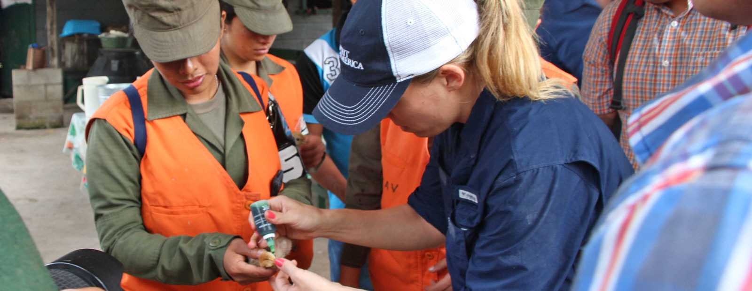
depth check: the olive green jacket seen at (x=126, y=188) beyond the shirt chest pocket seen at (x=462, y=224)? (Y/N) Y
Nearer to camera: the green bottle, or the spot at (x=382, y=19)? For the green bottle versus the spot at (x=382, y=19), closer to the camera is the spot at (x=382, y=19).
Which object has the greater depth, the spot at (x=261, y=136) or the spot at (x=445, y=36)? Of the spot at (x=261, y=136) and the spot at (x=445, y=36), the more distant from the viewpoint is the spot at (x=261, y=136).
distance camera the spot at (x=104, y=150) The camera is separated from the spot at (x=104, y=150) by 1.53 m.
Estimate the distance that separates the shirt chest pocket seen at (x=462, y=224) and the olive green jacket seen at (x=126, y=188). The real-world distance between the shirt chest pocket seen at (x=462, y=224) and the olive green jacket seen at (x=126, y=188) is approximately 0.68 m.
